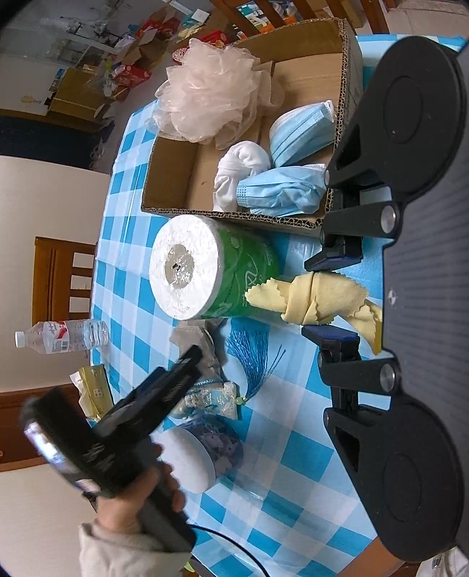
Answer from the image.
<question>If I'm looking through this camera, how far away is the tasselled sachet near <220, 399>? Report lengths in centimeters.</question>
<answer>31.3 cm.</answer>
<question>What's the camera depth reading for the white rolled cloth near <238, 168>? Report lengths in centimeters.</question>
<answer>25.1 cm.</answer>
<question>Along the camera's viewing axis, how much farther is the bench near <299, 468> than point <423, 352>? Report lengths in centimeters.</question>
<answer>21.7 cm.</answer>
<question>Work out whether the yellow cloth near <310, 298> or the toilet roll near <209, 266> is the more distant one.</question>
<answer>The toilet roll.</answer>
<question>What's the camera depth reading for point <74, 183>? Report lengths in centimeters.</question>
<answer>157.3 cm.</answer>
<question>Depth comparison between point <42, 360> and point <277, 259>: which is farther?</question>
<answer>Point <42, 360>.</answer>
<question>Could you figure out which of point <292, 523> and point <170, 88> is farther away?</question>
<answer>Point <292, 523>.</answer>
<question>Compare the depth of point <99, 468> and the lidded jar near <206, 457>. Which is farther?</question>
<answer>The lidded jar near <206, 457>.</answer>
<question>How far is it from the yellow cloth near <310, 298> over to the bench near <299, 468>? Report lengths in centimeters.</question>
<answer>23.9 cm.</answer>
